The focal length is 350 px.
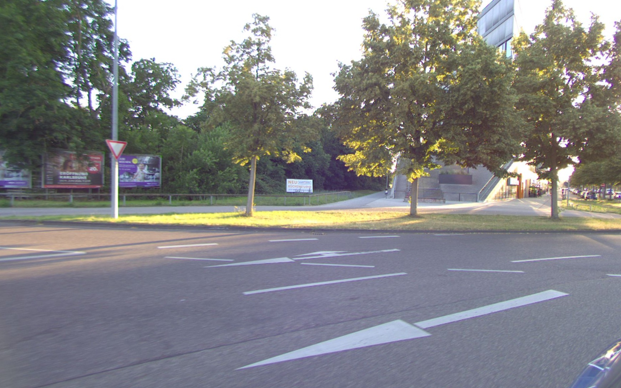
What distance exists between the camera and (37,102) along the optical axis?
75.3ft

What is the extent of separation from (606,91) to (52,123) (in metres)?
32.1

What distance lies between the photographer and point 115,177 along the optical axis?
27.4 metres

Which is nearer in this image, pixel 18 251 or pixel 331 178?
pixel 18 251

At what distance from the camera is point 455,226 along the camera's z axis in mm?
13158

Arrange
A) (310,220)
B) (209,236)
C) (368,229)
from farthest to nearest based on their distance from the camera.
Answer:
1. (310,220)
2. (368,229)
3. (209,236)

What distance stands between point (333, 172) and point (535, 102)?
160 ft

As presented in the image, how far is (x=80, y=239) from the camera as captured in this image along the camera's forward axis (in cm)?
950

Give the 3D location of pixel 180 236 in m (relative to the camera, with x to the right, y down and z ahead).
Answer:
(-3.72, 1.17, 10.19)

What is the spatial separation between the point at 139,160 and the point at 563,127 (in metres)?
28.6

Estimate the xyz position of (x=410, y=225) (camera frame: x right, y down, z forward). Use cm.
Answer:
(374, 116, 1326)

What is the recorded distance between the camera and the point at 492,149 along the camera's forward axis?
16.3 m

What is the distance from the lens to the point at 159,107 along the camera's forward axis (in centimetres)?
4151

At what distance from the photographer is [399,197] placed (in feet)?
137

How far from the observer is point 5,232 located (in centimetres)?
1034

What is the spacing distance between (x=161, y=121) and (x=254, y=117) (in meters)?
21.8

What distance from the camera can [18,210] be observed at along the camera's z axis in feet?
55.0

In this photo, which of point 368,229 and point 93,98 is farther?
point 93,98

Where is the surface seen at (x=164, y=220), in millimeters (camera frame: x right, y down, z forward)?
(-5326, 925, 13000)

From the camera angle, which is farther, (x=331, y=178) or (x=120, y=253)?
(x=331, y=178)

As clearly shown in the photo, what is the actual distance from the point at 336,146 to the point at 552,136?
45794 millimetres

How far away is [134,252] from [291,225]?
5.79 metres

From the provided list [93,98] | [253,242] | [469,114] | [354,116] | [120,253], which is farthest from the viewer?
[93,98]
